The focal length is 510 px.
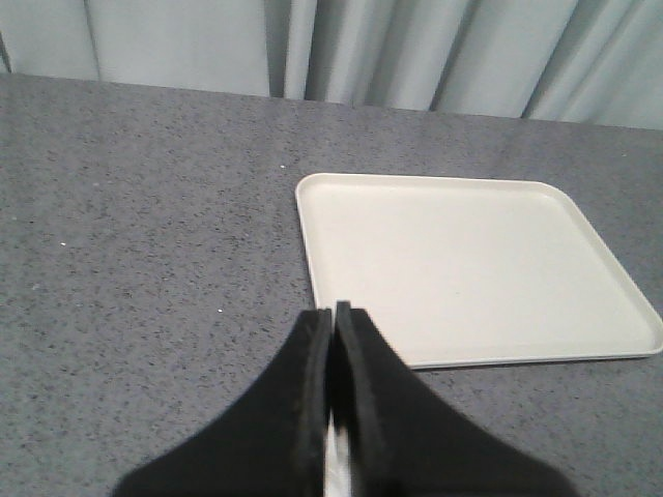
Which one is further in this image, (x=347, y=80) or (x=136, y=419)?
(x=347, y=80)

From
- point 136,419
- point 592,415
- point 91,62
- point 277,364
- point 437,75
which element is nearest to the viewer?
point 277,364

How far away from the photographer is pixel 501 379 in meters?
0.38

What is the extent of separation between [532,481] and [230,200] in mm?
425

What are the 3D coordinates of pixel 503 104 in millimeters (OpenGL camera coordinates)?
(232, 164, -690)

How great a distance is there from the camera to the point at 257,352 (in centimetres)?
35.5

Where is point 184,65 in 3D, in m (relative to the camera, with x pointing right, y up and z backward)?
(-0.165, 0.178, -0.571)

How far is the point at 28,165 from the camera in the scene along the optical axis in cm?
44.6

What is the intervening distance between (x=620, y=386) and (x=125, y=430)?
1.161ft

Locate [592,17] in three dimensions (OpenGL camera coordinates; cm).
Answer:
(31.5, 25.3, -62.3)

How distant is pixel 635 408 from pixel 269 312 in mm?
282

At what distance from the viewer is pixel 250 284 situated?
1.302 feet

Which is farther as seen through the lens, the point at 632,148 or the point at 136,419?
the point at 632,148

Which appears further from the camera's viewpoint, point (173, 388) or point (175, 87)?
point (175, 87)

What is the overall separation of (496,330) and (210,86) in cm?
41.2

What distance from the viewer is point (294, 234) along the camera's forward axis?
447 mm

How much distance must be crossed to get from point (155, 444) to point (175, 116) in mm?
351

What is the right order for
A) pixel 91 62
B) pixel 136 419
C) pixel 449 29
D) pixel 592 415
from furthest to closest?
1. pixel 449 29
2. pixel 91 62
3. pixel 592 415
4. pixel 136 419

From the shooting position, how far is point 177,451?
2.52 inches

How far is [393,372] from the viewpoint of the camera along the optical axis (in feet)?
0.29

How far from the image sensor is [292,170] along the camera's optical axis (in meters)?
0.51

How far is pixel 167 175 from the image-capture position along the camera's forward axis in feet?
1.55

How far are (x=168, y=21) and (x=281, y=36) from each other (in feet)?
0.40
